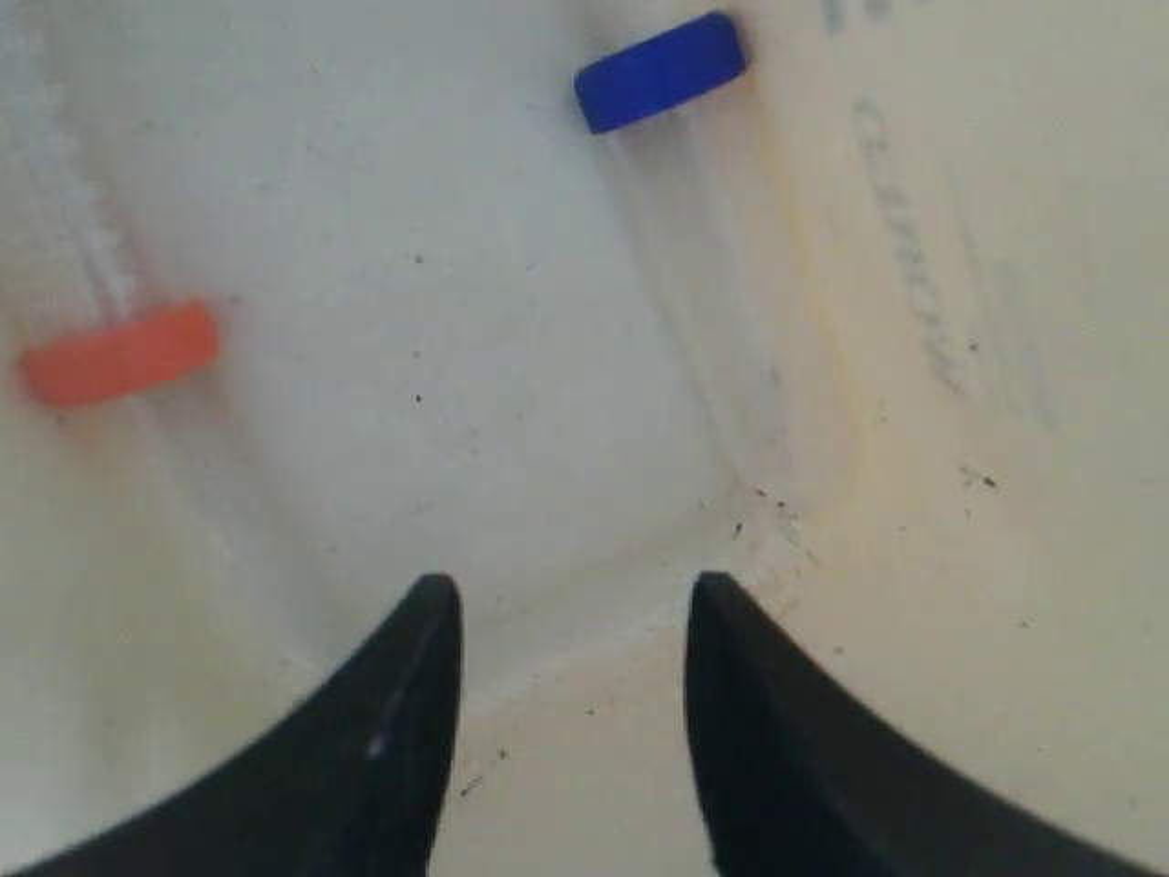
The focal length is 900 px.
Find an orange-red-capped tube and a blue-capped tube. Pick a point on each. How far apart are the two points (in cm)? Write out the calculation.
Orange-red-capped tube: at (119, 353), depth: about 18.5 cm
Blue-capped tube: at (662, 70), depth: about 17.7 cm
Gap across the image: about 12.3 cm
Depth gap = 18.5 - 17.7 = 0.8 cm
Straight-line distance = sqrt(gap across the image^2 + depth gap^2) = sqrt(12.3^2 + 0.8^2) = 12.3 cm
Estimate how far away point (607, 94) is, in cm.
18.3
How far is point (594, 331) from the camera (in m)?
0.21
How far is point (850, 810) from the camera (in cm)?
6.8
